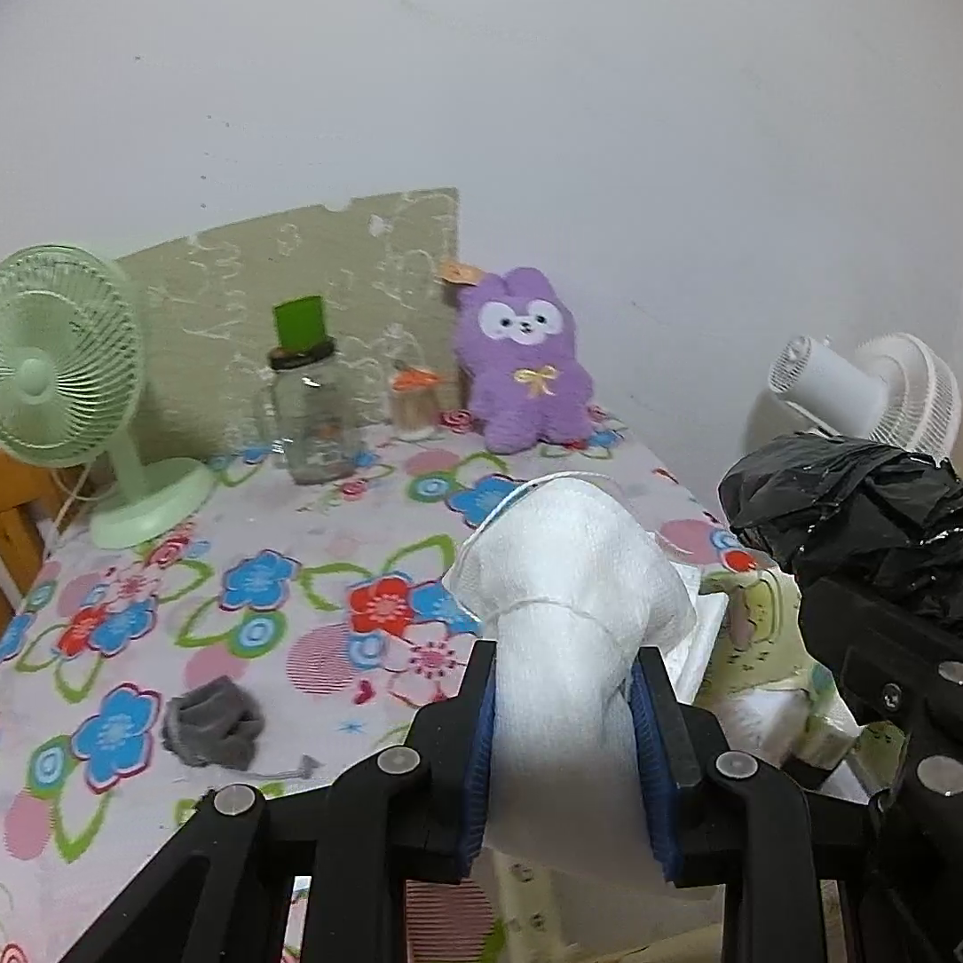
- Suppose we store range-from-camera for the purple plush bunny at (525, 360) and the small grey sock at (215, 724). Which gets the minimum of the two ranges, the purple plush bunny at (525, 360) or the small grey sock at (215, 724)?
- the small grey sock
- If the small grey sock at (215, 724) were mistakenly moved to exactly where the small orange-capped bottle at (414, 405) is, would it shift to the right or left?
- right
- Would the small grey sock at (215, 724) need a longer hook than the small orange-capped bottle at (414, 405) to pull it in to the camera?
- no
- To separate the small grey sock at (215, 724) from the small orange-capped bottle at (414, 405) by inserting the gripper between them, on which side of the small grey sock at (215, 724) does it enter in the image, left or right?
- right
